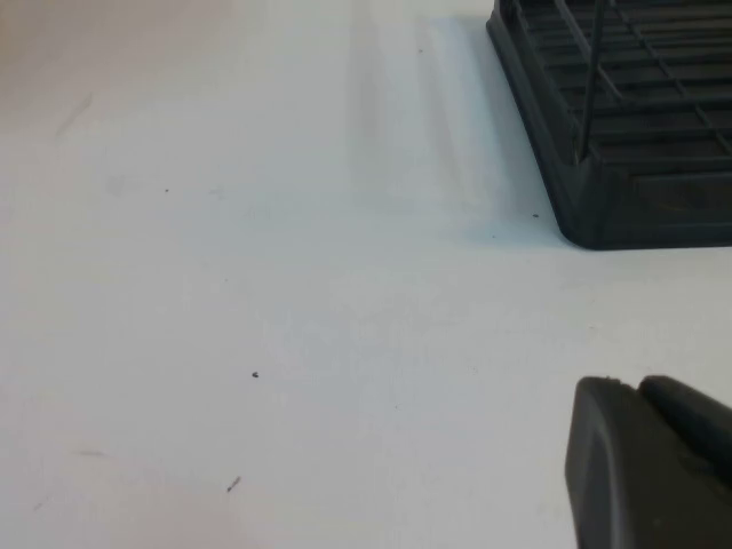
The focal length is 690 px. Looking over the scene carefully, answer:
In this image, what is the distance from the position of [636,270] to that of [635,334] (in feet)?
0.141

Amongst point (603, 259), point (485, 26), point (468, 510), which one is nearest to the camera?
point (468, 510)

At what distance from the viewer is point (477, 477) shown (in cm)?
25.5

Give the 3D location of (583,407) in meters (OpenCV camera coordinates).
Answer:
(0.035, 0.019, 0.107)

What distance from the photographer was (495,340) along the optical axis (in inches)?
12.10

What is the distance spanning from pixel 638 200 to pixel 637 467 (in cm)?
27.2

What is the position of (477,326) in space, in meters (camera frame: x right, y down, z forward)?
(0.054, 0.019, 0.314)

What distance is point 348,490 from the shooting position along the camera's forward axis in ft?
0.836

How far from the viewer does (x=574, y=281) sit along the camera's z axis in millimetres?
331

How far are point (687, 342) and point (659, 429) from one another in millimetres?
225

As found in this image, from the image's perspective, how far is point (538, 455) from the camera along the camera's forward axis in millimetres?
260

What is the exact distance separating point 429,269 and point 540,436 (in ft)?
0.356

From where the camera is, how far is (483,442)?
10.50 inches

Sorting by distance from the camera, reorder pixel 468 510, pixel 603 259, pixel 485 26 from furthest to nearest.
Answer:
pixel 485 26, pixel 603 259, pixel 468 510

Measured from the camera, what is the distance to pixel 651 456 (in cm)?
8.6

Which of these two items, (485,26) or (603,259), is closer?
(603,259)

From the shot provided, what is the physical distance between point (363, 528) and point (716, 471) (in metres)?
0.176

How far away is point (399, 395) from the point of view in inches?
11.34

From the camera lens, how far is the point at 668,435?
0.300 feet

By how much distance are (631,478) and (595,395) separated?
0.087ft

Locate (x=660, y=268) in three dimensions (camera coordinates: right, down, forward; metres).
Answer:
(0.143, -0.007, 0.332)

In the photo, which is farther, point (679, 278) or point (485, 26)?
point (485, 26)
